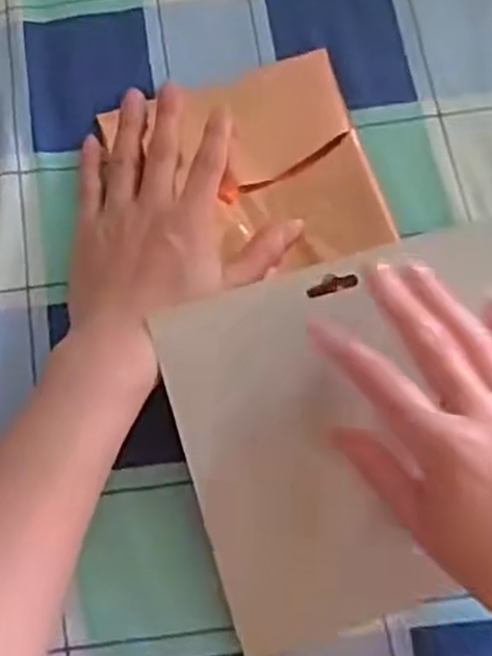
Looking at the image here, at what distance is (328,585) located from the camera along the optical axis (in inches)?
15.89

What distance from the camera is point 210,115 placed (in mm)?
445

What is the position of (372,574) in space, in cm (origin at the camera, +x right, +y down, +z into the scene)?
(5.8, 11.4, 40.6)

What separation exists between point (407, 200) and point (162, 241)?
0.464 ft

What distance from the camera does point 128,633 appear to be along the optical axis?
391 millimetres

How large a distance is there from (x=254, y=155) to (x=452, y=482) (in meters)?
0.20

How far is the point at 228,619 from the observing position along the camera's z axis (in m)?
0.39

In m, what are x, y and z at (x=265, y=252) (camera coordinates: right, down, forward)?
(0.010, -0.041, 0.424)

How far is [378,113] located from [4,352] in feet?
0.81

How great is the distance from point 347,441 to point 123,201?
0.17m

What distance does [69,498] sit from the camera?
0.36 m

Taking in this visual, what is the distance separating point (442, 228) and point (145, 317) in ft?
0.56

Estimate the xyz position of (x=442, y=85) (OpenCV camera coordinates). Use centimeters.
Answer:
(11.1, -13.9, 46.2)

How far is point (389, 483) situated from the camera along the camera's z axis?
0.37 m

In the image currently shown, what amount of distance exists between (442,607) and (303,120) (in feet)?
0.83

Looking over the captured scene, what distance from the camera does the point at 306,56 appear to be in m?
0.46

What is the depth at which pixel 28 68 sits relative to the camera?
44.8 cm

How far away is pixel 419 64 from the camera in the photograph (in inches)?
18.32
